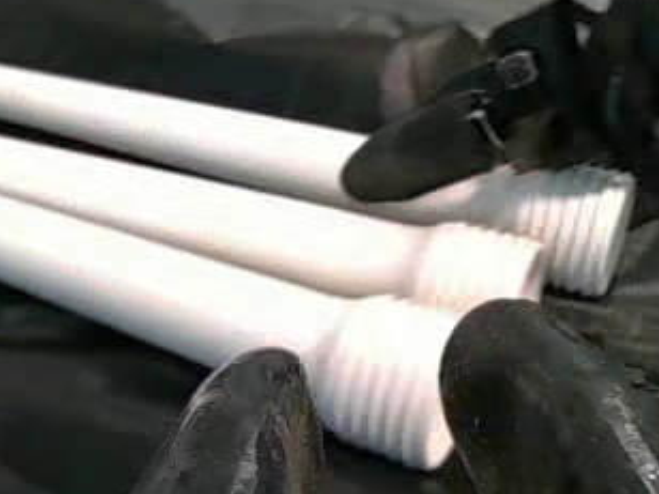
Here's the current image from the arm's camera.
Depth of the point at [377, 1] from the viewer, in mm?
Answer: Approx. 483 mm.
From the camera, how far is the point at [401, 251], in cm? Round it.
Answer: Approx. 29 cm.
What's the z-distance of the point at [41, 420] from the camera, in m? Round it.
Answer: Approx. 0.27 m.
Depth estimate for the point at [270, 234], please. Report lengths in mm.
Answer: Approx. 306 mm.
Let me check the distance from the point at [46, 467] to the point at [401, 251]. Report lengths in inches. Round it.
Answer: Approx. 5 in.
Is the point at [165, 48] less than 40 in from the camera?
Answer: Yes.
